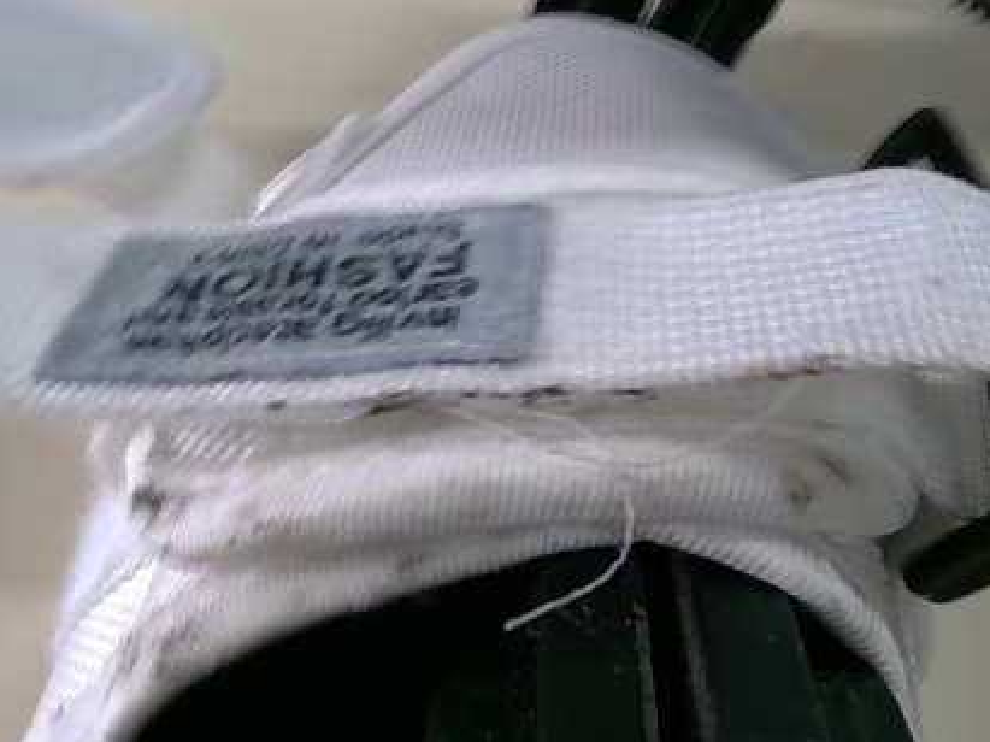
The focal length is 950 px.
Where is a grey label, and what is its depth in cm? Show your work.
Pixel: (309, 299)
Edges: (63, 323), (543, 280)
Span in the image = sqrt((543 - 63)^2 + (323 - 280)^2) = 482 px
Real span: about 3.5 cm
Depth = focal length * real span / span in the image = 950 * 3.5 / 482 = 6.9 cm
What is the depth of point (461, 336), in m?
0.06
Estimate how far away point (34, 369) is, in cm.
6.6
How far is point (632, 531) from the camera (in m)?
0.06
